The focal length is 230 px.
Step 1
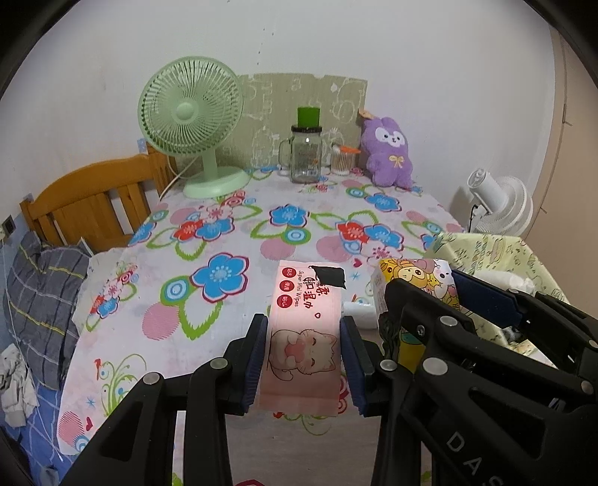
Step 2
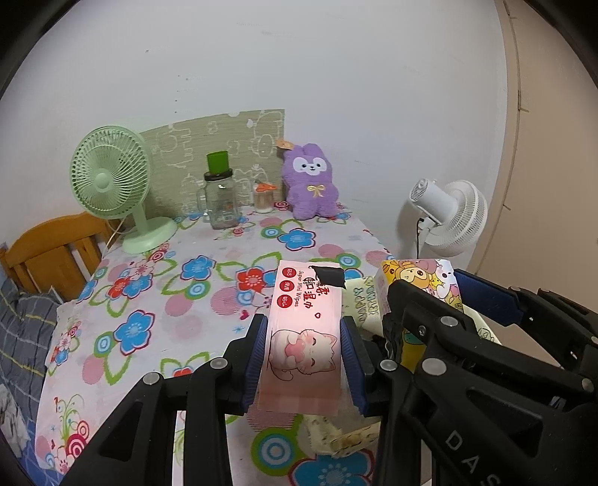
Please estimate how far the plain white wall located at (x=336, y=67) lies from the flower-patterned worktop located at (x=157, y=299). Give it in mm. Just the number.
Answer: 726
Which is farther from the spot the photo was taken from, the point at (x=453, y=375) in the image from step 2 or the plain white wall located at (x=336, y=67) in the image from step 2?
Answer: plain white wall located at (x=336, y=67) in the image from step 2
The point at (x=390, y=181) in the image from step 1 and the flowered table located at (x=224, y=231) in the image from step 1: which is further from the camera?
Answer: point at (x=390, y=181) in the image from step 1
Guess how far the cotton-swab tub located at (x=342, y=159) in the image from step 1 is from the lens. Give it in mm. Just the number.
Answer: 556
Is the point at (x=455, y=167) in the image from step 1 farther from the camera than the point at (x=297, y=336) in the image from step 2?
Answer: Yes
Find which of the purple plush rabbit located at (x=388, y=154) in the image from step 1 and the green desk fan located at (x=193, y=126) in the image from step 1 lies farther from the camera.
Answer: purple plush rabbit
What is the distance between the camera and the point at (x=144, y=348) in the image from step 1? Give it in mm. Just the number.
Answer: 208
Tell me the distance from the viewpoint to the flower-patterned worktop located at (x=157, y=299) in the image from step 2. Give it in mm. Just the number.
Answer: 346
